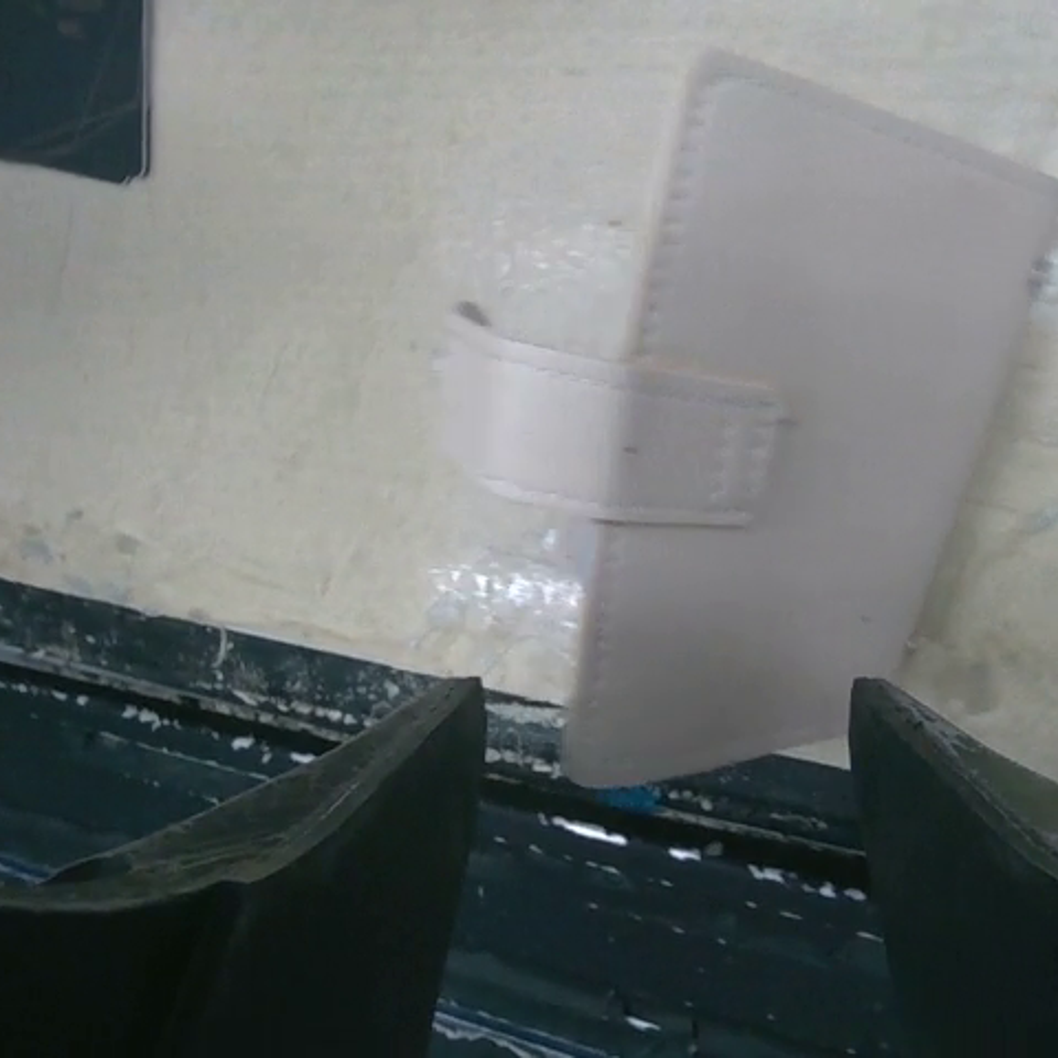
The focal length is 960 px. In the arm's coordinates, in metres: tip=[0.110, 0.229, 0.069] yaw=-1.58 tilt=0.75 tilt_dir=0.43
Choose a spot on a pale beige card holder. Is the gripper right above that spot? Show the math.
Pale beige card holder: pixel (776, 373)
Spot straight below the gripper: (722, 664)
Offset right in the image: about 0.012 m
Offset up in the image: about 0.052 m
Image right, in the arm's axes = (cos(yaw), sin(yaw)) = (cos(-1.58), sin(-1.58)) = (-0.009, -1.000)
Image up, in the arm's axes = (-sin(yaw), cos(yaw)) = (1.000, -0.009)
Move = offset right * image right + offset up * image up = 0.012 * (-0.009, -1.000) + 0.052 * (1.000, -0.009) = (0.052, -0.012) m
Goal = tip + move = (0.110, 0.229) + (0.052, -0.012) = (0.162, 0.217) m
Length of the move = sqrt(0.052^2 + (-0.012)^2) = 0.053 m
Lined up (within 0.02 m)? 0.053 >= 0.02, so no
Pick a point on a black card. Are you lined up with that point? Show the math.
Black card: pixel (16, 71)
Spot straight below the gripper: (722, 664)
Offset right in the image: about -0.196 m
Offset up in the image: about 0.130 m
Image right, in the arm's axes = (cos(yaw), sin(yaw)) = (cos(-1.58), sin(-1.58)) = (-0.009, -1.000)
Image up, in the arm's axes = (-sin(yaw), cos(yaw)) = (1.000, -0.009)
Move = offset right * image right + offset up * image up = -0.196 * (-0.009, -1.000) + 0.130 * (1.000, -0.009) = (0.132, 0.195) m
Goal = tip + move = (0.110, 0.229) + (0.132, 0.195) = (0.242, 0.424) m
Length of the move = sqrt(0.132^2 + 0.195^2) = 0.235 m
Lined up (within 0.02 m)? 0.235 >= 0.02, so no
